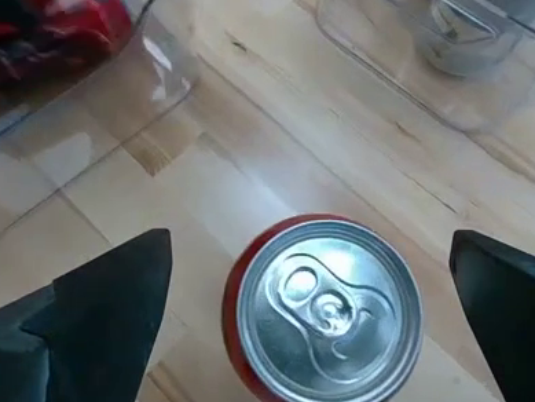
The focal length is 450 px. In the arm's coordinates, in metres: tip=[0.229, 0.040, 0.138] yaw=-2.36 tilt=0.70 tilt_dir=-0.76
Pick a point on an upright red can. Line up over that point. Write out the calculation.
Upright red can: at (325, 302)
Going straight down, the gripper lands at: (305, 264)
Gap right in the image ≈ 0.005 m
Gap up in the image ≈ -0.011 m
Image right, in the arm's axes = (cos(yaw), sin(yaw)) = (cos(-2.36), sin(-2.36)) = (-0.710, -0.704)
Image up, in the arm's axes = (-sin(yaw), cos(yaw)) = (0.704, -0.710)
Move = gap right · image right + gap up · image up = 0.005 · (-0.710, -0.704) + (-0.011) · (0.704, -0.710) = (-0.011, 0.004) m
New position = tip + move = (0.229, 0.040) + (-0.011, 0.004) = (0.218, 0.044) m
Length of the move = √((-0.011)² + 0.004²) = 0.012 m
Lined up already (within 0.02 m)? 0.012 < 0.02, so yes
